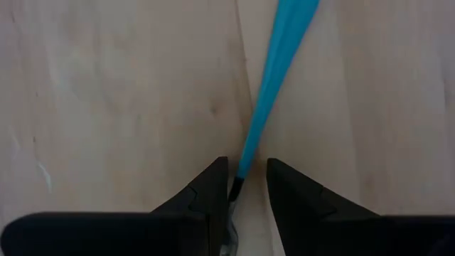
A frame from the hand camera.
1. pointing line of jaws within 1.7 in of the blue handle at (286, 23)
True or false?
false
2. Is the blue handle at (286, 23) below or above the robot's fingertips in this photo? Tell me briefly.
The blue handle at (286, 23) appears above the robot's fingertips in the photo.
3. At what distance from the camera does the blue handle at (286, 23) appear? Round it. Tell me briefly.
From the viewpoint of this photo, the blue handle at (286, 23) is 4 in away.
